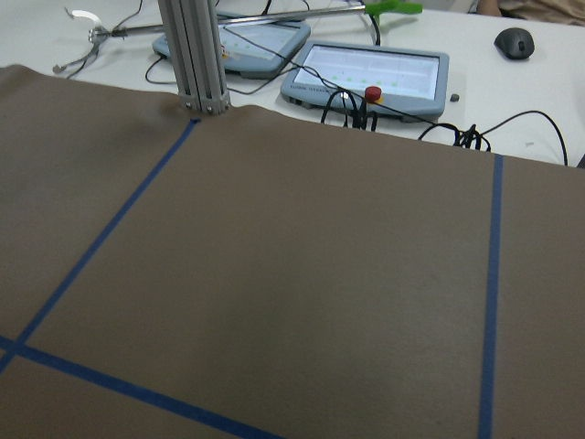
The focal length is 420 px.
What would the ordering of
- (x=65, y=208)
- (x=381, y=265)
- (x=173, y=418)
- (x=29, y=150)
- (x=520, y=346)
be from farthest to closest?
(x=29, y=150), (x=65, y=208), (x=381, y=265), (x=520, y=346), (x=173, y=418)

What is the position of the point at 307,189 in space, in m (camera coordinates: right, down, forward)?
(0.016, -0.033, 0.498)

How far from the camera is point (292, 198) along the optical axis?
0.490m

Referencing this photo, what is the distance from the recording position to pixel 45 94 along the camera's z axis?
25.45 inches

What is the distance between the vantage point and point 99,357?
14.31 inches

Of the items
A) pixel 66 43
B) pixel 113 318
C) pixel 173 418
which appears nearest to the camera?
pixel 173 418

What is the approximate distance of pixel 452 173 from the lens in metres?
0.512

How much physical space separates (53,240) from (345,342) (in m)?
0.324

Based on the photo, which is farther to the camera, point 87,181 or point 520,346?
point 87,181

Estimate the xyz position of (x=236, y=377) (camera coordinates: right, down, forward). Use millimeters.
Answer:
(-48, 132, 350)

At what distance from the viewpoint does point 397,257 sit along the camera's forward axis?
0.429 metres

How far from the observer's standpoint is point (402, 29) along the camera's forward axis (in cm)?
99.8

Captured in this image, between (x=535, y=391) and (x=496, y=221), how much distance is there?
184 mm

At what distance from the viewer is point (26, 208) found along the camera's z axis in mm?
484

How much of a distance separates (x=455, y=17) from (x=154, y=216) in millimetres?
930

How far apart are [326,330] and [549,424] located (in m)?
0.185

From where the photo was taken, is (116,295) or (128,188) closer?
(116,295)

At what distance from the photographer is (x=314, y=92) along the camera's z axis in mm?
768

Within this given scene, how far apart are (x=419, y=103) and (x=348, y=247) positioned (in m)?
0.405

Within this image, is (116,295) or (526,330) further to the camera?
(116,295)

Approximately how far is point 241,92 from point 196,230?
1.448 ft

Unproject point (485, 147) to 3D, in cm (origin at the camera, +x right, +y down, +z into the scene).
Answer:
(30.6, -11.2, 67.3)

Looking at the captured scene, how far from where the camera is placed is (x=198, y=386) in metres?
0.345
